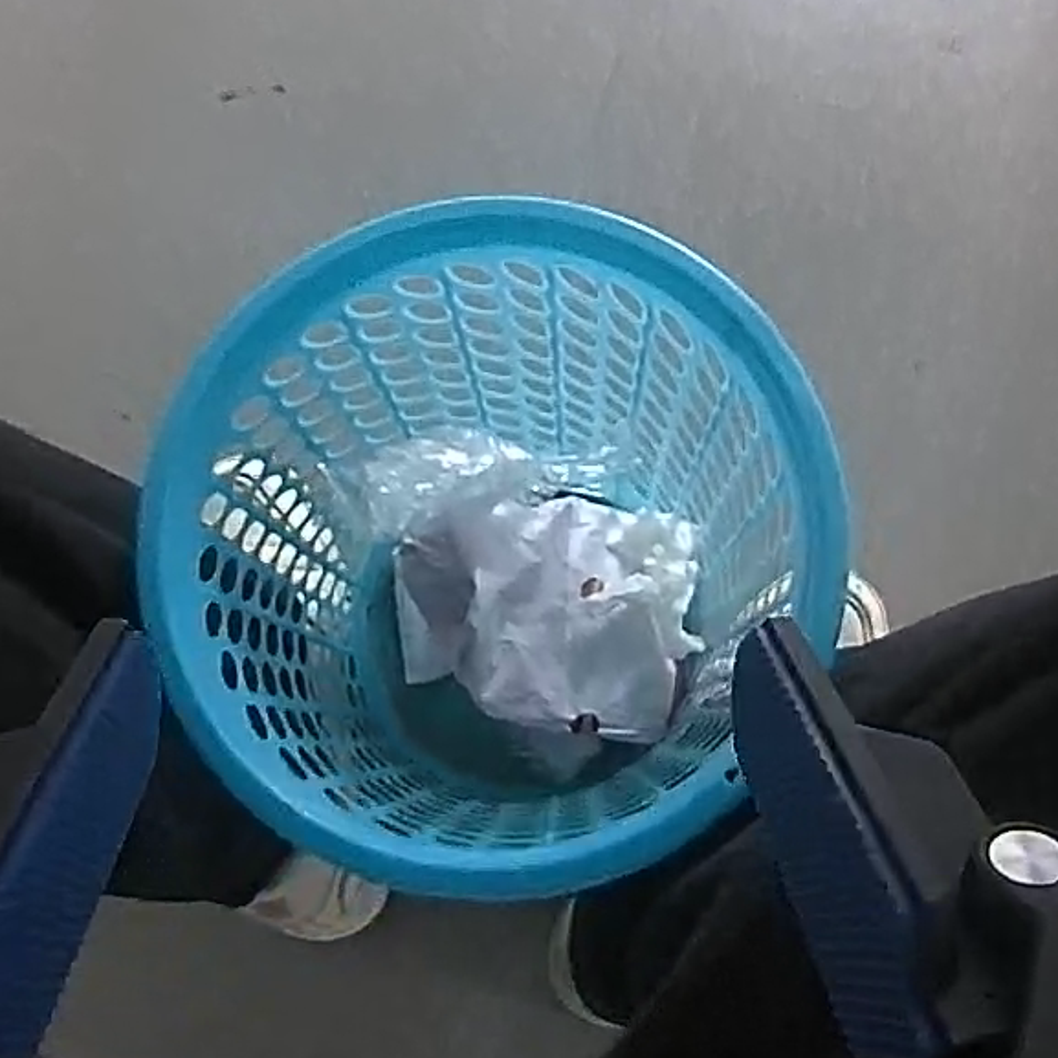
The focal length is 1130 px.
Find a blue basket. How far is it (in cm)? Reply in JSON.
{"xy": [567, 332], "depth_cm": 50.2}
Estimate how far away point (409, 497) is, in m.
0.532
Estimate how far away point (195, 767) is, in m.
0.422
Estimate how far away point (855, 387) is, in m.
0.651
